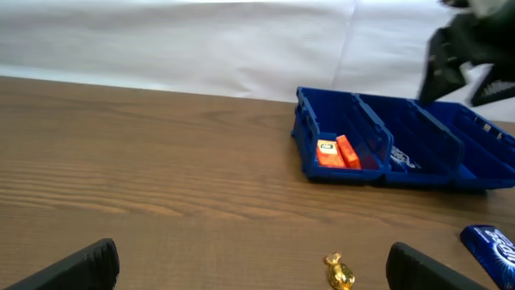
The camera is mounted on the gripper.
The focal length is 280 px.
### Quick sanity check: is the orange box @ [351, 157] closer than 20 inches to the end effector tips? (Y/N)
Y

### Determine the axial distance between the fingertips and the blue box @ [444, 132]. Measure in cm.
around 30.9 centimeters

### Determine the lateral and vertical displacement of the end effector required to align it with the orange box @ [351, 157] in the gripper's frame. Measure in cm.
14.3 centimeters to the right, 10.9 centimeters down

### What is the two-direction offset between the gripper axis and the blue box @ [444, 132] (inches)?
10.9 inches to the right, 2.8 inches down

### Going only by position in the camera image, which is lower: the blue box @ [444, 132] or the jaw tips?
the jaw tips

